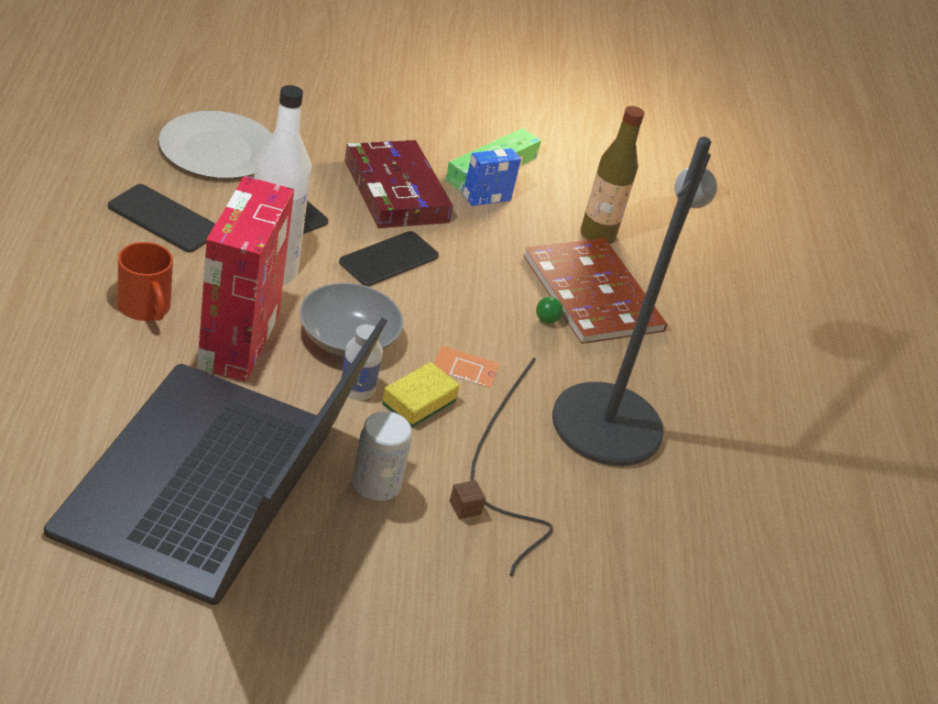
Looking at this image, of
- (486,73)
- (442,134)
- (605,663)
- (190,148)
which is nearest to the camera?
(605,663)

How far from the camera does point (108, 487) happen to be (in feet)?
5.494

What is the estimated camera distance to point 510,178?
225.5 cm

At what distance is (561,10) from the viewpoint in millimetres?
2819

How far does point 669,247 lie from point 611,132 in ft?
2.725

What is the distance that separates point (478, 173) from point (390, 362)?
418mm

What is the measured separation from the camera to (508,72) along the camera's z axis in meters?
2.596

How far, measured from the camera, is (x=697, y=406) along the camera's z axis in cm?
199.4

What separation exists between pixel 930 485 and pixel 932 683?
0.350 metres

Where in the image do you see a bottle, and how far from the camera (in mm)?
[371, 368], 1845 mm

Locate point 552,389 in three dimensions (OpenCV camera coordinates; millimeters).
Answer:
(117, 52, 1966)

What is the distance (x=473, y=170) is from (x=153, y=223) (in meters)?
0.507

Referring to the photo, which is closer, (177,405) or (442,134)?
(177,405)

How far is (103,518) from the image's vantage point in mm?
1638

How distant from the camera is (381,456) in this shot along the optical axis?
66.65 inches

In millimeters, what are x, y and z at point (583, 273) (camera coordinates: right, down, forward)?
(176, -120, 2153)

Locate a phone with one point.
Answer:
(388, 258)

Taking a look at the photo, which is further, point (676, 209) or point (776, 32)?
point (776, 32)

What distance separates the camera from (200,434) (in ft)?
5.792
